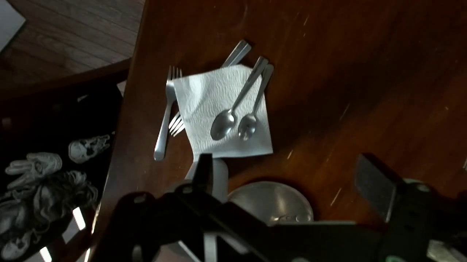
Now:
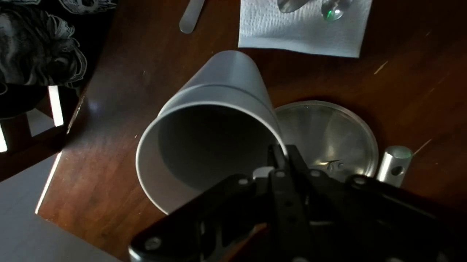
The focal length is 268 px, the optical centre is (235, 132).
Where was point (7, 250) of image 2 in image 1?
out of view
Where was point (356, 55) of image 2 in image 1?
[271, 151]
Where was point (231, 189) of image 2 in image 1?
on the gripper
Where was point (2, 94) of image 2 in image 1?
[46, 231]
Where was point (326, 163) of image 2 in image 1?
[278, 218]
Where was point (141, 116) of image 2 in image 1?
hidden
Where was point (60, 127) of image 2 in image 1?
[83, 230]
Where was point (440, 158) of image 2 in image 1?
[352, 198]
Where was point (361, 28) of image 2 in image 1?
[268, 136]
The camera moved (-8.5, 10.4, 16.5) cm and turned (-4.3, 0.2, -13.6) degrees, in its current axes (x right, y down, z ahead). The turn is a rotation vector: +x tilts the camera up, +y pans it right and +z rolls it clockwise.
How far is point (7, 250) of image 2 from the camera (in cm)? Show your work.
In image 1: out of view, so can't triangulate
Depth by eye ≈ 94.3 cm
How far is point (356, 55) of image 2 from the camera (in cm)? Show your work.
In image 1: (271, 151)
Lens distortion: small
Without the rotation = (271, 151) rotated by (4.3, -0.2, 13.6) degrees = (267, 139)
Parallax in x = 267 - 356 = -89 px
Pixels from centre = 267 - 235 = 32 px
Depth = (focal length * move right - pixels from centre * move ahead) / parallax = (268 * (-8.5) - 32 * 16.5) / (-89) = (-2278 - 528) / (-89) = -2806 / (-89) = 31.5 cm
